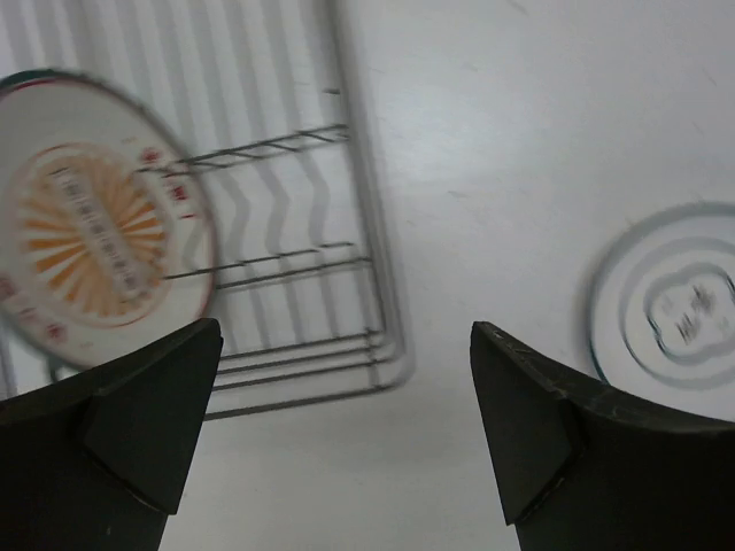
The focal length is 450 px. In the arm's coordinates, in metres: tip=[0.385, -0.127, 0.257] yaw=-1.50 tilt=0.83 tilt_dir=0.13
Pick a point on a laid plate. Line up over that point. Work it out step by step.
Laid plate: at (95, 230)
Spot straight below the gripper: (372, 284)
Gap right in the picture ≈ -0.177 m
Gap up in the picture ≈ 0.042 m
Picture right, in the arm's axes = (cos(yaw), sin(yaw)) = (cos(-1.50), sin(-1.50)) = (0.071, -0.997)
Picture up, in the arm's axes = (-sin(yaw), cos(yaw)) = (0.997, 0.071)
Move = gap right * picture right + gap up * picture up = -0.177 * (0.071, -0.997) + 0.042 * (0.997, 0.071) = (0.029, 0.179) m
New position = tip + move = (0.385, -0.127) + (0.029, 0.179) = (0.414, 0.052) m
Distance to move = sqrt(0.029^2 + 0.179^2) = 0.181 m
Already lined up (within 0.02 m)? 0.181 >= 0.02, so no
